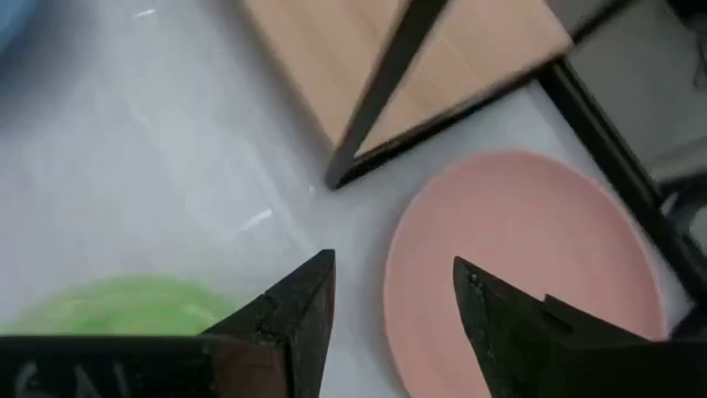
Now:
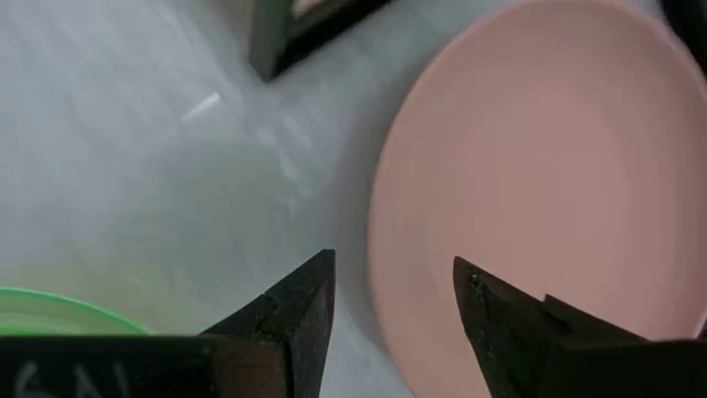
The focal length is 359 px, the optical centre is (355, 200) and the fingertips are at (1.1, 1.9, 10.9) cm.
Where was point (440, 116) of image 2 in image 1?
[437, 218]
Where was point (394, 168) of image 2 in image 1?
[406, 249]
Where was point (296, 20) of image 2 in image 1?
[355, 160]
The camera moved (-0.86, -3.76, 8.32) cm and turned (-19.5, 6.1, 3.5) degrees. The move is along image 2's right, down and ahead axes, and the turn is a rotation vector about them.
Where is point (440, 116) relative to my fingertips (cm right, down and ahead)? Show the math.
Same point in image 1: (437, 218)
Lens distortion: small
With the camera's turn undone = (437, 218) rotated by (19.5, -6.1, -3.5) degrees = (397, 89)
Shift in x = 397 - 440 = -43 px
Pixels from centre = 397 - 355 = 42 px
Depth = (focal length * move right - pixels from centre * move ahead) / shift = (359 * (-0.86) - 42 * 8.32) / (-43) = (-308.74 - 349.44) / (-43) = -658.18 / (-43) = 15.3 cm
Right of the camera = (x - centre x) * depth / focal length = (440 - 355) * 15.3 / 359 = 3.6 cm
Down from the camera = (y - centre y) * depth / focal length = (116 - 200) * 15.3 / 359 = -3.6 cm
Offset = (right, down, depth) - fingertips = (3.6, -3.6, 15.3) - (1.1, 1.9, 10.9) = (2.5, -5.5, 4.4) cm
Between the fingers? no
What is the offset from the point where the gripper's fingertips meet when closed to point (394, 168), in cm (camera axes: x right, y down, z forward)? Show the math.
Same point in image 1: (406, 249)
Lens distortion: small
With the camera's turn undone = (406, 249) rotated by (19.5, -6.1, -3.5) degrees = (367, 123)
Shift in y = 123 - 168 = -45 px
Pixels from centre = 123 - 200 = -77 px
Depth = (focal length * move down - pixels from centre * move ahead) / shift = (359 * (-3.76) - (-77) * 8.32) / (-45) = (-1349.84 - (-640.64)) / (-45) = -709.2 / (-45) = 15.8 cm
Right of the camera = (x - centre x) * depth / focal length = (394 - 355) * 15.8 / 359 = 1.7 cm
Down from the camera = (y - centre y) * depth / focal length = (168 - 200) * 15.8 / 359 = -1.4 cm
Offset = (right, down, depth) - fingertips = (1.7, -1.4, 15.8) - (1.1, 1.9, 10.9) = (0.6, -3.3, 4.9) cm
Between the fingers? no
